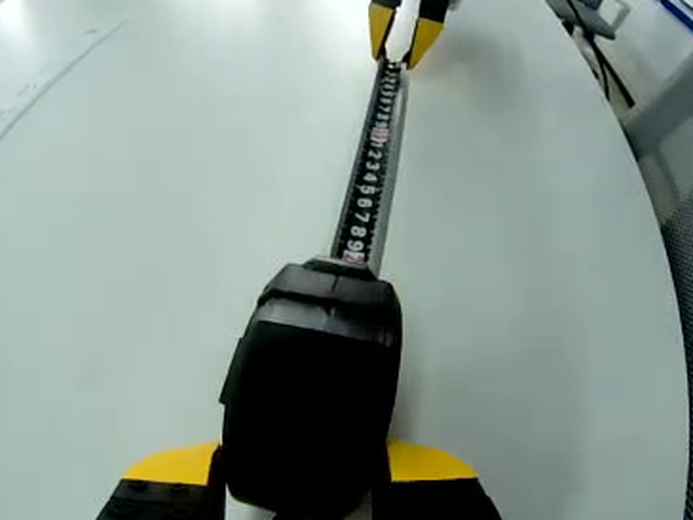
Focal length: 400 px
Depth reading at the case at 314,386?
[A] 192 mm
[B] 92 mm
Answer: B
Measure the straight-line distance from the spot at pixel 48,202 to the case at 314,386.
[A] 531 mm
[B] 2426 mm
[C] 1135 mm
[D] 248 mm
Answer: D
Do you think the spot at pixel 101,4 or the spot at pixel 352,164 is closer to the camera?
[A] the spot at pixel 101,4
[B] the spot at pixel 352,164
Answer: B
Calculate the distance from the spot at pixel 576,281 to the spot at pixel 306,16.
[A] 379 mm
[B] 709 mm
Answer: A
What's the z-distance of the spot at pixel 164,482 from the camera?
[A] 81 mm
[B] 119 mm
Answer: A
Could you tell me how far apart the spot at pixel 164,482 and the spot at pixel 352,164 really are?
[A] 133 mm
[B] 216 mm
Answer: B
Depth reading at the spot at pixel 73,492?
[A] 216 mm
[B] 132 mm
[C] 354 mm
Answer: B
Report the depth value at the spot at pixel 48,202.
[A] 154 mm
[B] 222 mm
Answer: B
